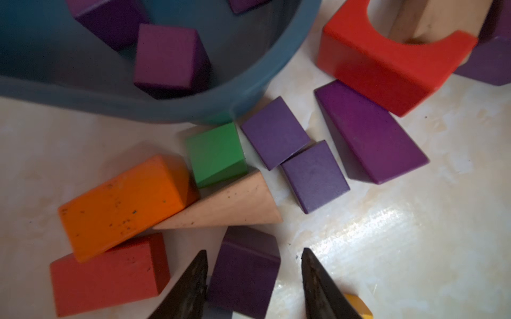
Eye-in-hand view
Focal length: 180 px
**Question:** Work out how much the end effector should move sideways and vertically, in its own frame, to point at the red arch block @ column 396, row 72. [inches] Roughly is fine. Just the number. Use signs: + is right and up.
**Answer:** +3, +3

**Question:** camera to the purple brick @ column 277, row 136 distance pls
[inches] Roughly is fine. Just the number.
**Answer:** 4

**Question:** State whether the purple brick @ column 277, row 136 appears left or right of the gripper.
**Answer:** right

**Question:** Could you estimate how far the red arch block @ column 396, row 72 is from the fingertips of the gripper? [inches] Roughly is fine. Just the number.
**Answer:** 4

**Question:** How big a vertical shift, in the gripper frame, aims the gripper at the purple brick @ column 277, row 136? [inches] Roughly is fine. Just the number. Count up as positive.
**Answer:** +2

